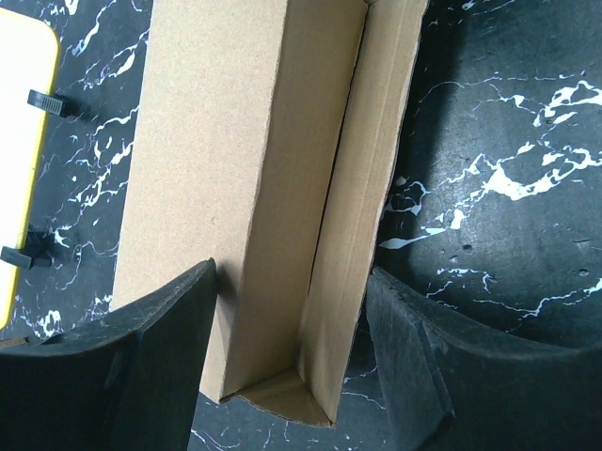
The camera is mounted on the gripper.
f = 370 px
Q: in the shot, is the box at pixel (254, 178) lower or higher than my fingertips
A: The box at pixel (254, 178) is higher in the shot.
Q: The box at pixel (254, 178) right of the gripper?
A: no
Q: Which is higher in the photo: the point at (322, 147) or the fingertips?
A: In the photo, the point at (322, 147) appears higher than the fingertips.
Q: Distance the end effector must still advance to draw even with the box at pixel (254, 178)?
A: About 20 mm along the axis.
